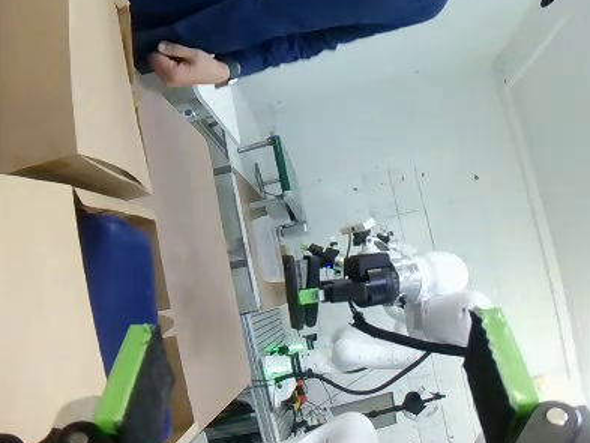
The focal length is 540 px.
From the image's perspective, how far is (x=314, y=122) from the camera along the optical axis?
3.77 metres

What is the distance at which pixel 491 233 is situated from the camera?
348.7 centimetres

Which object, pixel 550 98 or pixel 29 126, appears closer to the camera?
pixel 29 126

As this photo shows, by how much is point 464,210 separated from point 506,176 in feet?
1.28

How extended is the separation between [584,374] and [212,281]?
9.151 ft

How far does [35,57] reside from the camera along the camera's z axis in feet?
1.33

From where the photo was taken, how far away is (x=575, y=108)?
2.69m

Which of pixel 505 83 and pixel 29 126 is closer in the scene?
pixel 29 126

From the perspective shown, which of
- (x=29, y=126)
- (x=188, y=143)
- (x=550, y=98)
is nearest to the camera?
(x=29, y=126)

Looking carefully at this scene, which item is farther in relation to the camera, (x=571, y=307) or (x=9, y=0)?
(x=571, y=307)

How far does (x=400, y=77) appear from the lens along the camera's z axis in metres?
3.73

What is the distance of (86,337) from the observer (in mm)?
361

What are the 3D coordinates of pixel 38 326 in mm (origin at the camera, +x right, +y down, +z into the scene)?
(-162, 69, 316)

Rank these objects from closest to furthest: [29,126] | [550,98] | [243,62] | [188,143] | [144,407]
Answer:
1. [144,407]
2. [29,126]
3. [243,62]
4. [188,143]
5. [550,98]

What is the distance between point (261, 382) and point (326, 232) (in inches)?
65.79

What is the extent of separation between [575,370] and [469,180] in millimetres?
1453

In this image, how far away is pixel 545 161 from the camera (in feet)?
10.35

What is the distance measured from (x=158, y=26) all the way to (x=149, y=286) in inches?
19.49

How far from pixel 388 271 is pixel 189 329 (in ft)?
1.10

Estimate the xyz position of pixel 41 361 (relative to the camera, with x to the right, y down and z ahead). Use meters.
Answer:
(-0.159, 0.090, 0.310)

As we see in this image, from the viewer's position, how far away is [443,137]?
3.64 meters

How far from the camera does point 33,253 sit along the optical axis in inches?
12.89

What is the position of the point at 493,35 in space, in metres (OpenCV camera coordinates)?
(1.311, -1.217, 3.291)
